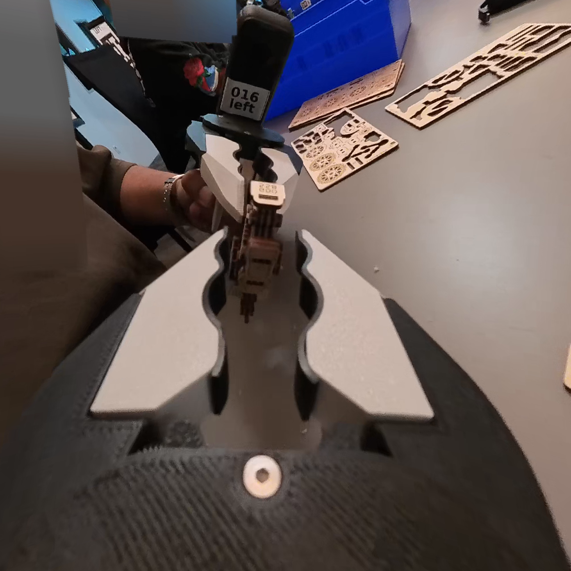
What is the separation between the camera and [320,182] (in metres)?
0.345

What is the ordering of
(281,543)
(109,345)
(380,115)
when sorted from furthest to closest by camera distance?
(380,115)
(109,345)
(281,543)

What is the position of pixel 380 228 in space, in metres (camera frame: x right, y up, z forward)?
(0.076, 0.048, 0.260)

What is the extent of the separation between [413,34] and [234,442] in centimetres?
64.1

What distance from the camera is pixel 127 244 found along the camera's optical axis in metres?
0.338

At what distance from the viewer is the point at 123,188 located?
1.290 feet

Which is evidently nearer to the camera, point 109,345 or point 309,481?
point 309,481

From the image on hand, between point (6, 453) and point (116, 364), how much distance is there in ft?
0.074

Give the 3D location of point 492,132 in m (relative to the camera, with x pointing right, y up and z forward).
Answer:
(0.172, 0.130, 0.266)

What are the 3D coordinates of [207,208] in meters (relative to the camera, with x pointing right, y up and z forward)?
(-0.066, 0.066, 0.255)

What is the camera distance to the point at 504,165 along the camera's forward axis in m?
0.239

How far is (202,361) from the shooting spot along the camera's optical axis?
0.074m

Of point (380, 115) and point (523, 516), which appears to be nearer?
point (523, 516)

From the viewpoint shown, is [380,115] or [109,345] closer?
[109,345]

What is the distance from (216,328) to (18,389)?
0.190m

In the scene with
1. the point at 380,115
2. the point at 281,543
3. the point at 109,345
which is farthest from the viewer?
the point at 380,115

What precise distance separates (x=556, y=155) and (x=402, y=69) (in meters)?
0.297

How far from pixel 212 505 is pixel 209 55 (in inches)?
46.31

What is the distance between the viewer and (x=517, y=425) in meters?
0.146

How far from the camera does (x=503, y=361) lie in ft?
0.536

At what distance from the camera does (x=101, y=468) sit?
2.16 inches

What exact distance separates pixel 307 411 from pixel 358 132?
0.371 meters

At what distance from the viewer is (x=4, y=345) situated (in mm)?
194
